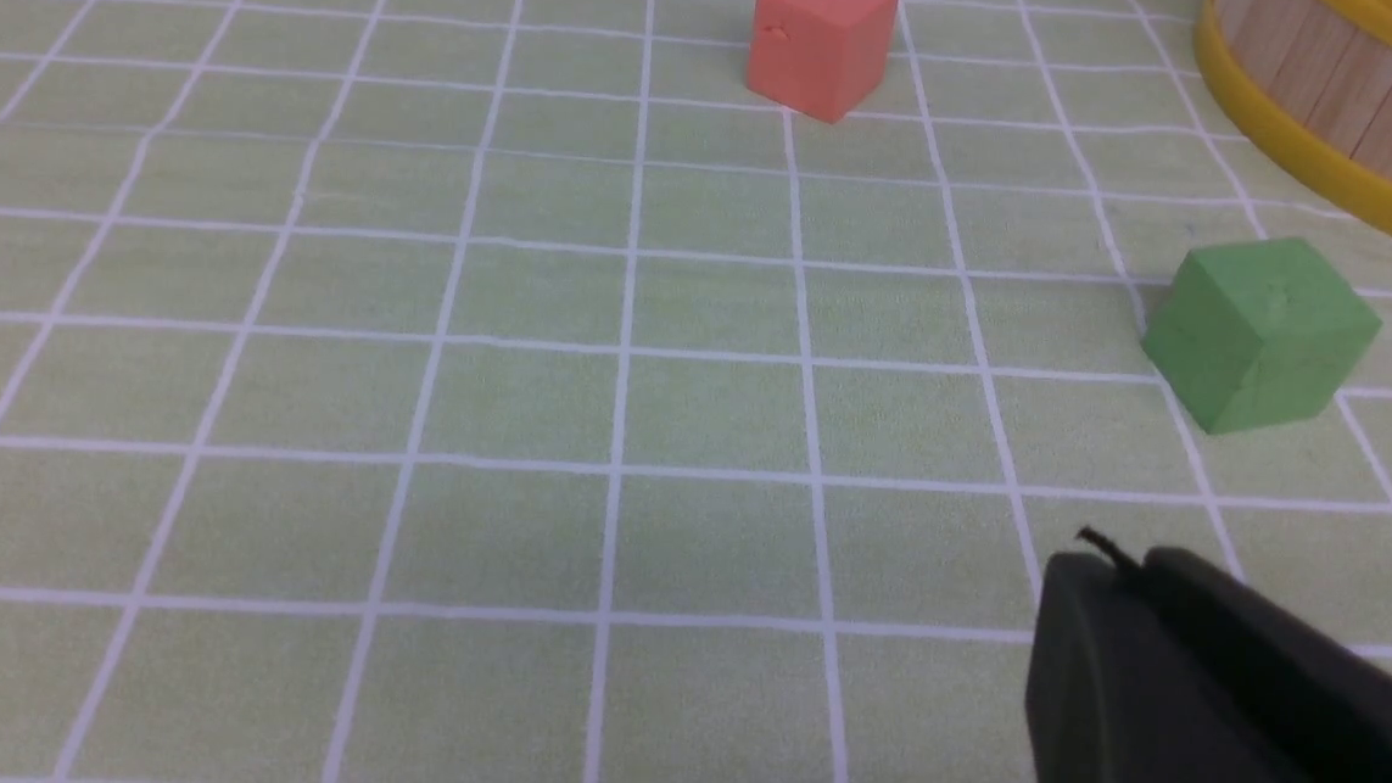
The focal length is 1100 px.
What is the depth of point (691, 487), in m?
0.257
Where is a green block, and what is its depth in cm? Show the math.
Position in the image: (1261, 334)
Opposite edges: (1185, 261), (1324, 407)
Size in the image = √((1324 − 1185)² + (407 − 261)²) = 202 px
Physical size ≈ 5.2 cm
Distance from the camera = focal length × physical size / size in the image = 1100 × 5.2 / 202 = 28.3 cm
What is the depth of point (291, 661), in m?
0.218
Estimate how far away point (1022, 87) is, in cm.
39.4
